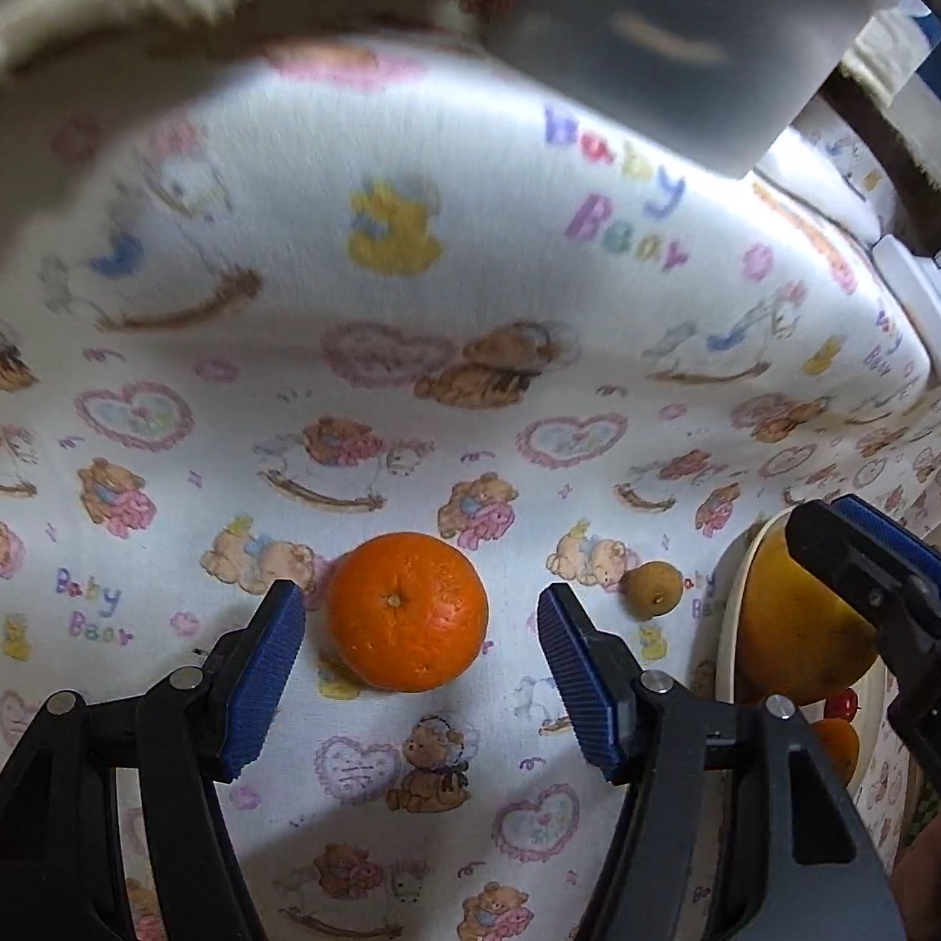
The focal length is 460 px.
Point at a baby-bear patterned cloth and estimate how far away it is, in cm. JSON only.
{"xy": [210, 324], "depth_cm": 8.2}
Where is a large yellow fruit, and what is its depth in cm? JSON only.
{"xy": [785, 613], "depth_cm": 13.1}
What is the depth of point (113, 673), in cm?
12.4
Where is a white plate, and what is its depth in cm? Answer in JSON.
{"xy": [727, 657], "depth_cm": 14.7}
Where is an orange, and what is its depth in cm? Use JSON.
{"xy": [409, 610], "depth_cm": 12.2}
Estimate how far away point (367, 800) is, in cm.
12.5
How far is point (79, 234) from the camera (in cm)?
5.5
